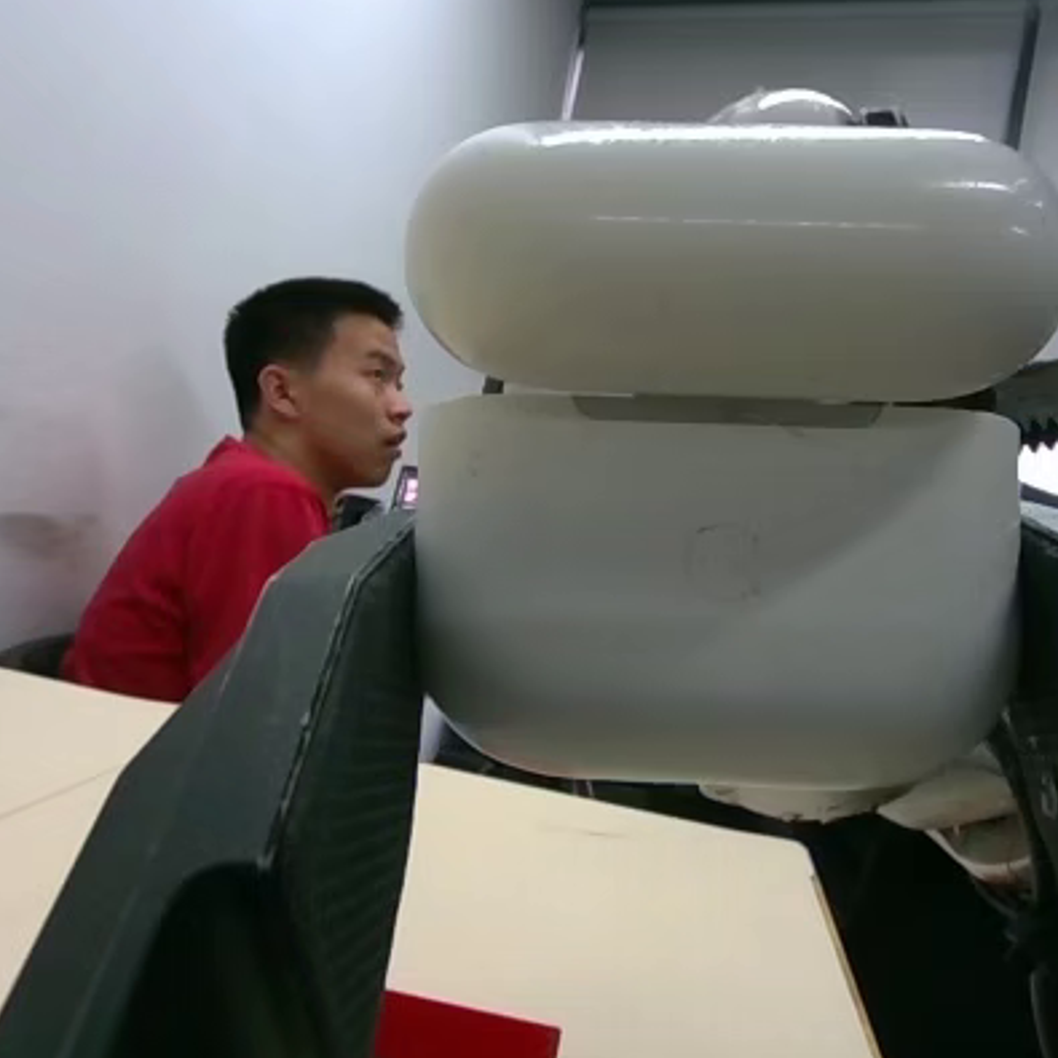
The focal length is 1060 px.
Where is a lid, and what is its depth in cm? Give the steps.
Location: (740, 258)
Opposite edges: (736, 394), (744, 126)
Span in pixels = √((744 − 736)² + (394 − 126)²) = 268 px
Actual span ≈ 2.1 cm
Distance = focal length × actual span ÷ span in pixels = 1060 × 2.1 ÷ 268 = 8.3 cm
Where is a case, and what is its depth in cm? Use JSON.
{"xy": [719, 590], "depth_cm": 8.6}
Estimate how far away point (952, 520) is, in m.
0.085
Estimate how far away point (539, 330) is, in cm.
8.2
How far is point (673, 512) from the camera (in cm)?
8.6
